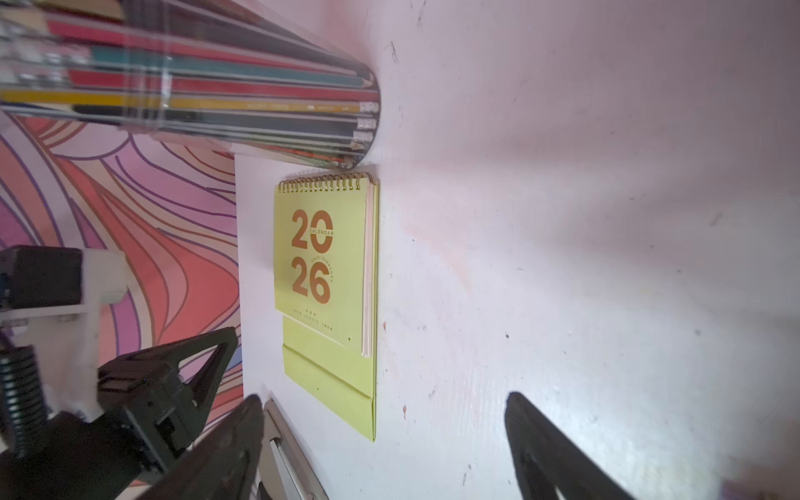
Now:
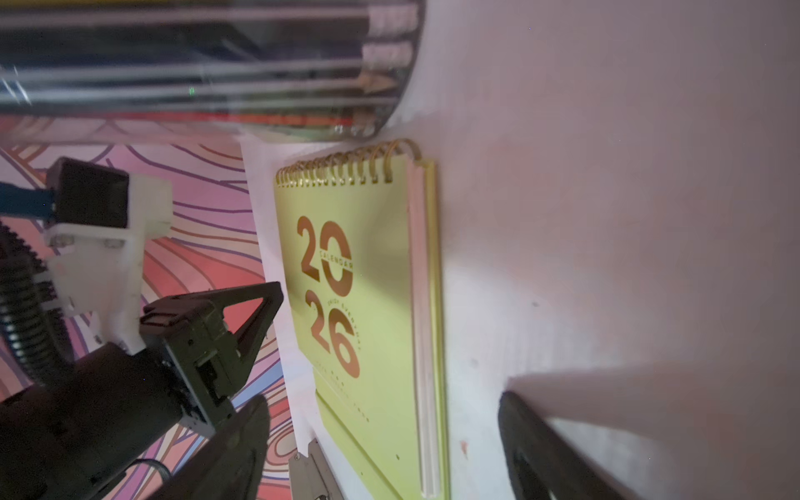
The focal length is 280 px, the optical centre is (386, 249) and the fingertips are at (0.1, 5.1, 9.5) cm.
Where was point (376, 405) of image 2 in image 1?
[339, 317]
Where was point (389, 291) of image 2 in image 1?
[354, 242]
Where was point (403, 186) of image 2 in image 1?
[364, 191]
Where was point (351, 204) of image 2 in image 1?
[336, 200]
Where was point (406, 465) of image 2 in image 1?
[354, 341]
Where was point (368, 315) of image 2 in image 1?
[340, 259]
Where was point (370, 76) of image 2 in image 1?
[355, 143]
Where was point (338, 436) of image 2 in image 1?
[299, 371]
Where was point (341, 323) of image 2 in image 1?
[320, 270]
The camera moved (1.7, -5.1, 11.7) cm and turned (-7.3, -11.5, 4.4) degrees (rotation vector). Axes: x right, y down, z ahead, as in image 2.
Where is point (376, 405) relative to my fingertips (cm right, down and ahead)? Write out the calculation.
In image 1: (339, 317)
Lens distortion: small
Without the rotation = (339, 317) rotated by (7.3, 11.5, -4.4) degrees = (400, 281)
Shift in y = 281 - 405 = -124 px
Pixels from centre = 281 - 249 = 32 px
Depth = (focal length * move down - pixels from centre * move ahead) / shift = (280 * (-5.1) - 32 * 11.7) / (-124) = (-1428 - 374.4) / (-124) = -1802.4 / (-124) = 14.5 cm
Right of the camera ~ -0.5 cm
Down from the camera ~ 7.5 cm
From the fingertips = (right, down, depth) - fingertips = (-0.5, 7.5, 14.5) - (0.1, 5.1, 9.5) = (-0.6, 2.4, 5.0) cm
Between the fingers? no
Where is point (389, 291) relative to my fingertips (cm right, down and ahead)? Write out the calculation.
In image 1: (354, 242)
Lens distortion: small
Without the rotation = (354, 242) rotated by (7.3, 11.5, -4.4) degrees = (409, 206)
Shift in y = 206 - 291 = -85 px
Pixels from centre = 206 - 249 = -43 px
Depth = (focal length * move down - pixels from centre * move ahead) / shift = (280 * (-5.1) - (-43) * 11.7) / (-85) = (-1428 - (-503.1)) / (-85) = -924.9 / (-85) = 10.9 cm
Right of the camera = (x - centre x) * depth / focal length = (389 - 386) * 10.9 / 280 = 0.1 cm
Down from the camera = (y - centre y) * depth / focal length = (291 - 249) * 10.9 / 280 = 1.6 cm
From the fingertips = (right, down, depth) - fingertips = (0.1, 1.6, 10.9) - (0.1, 5.1, 9.5) = (0.0, -3.5, 1.4) cm
Between the fingers? no
